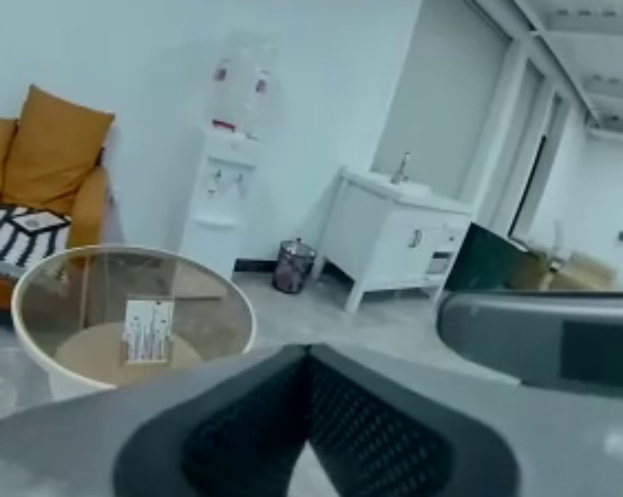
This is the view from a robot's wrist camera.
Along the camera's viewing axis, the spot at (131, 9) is 107 cm out.
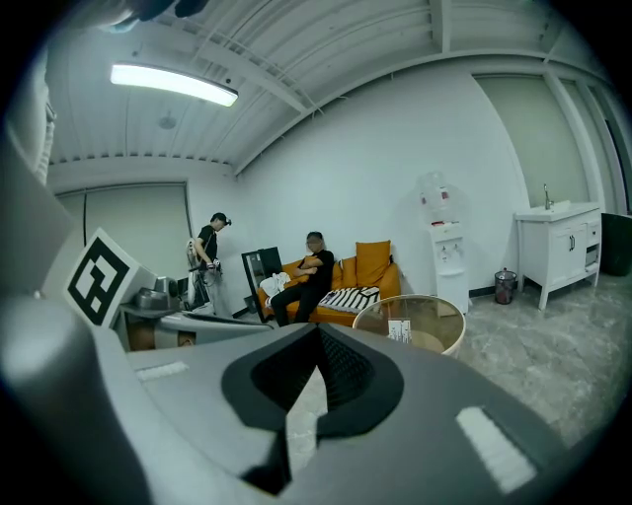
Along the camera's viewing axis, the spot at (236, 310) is 230 cm out.
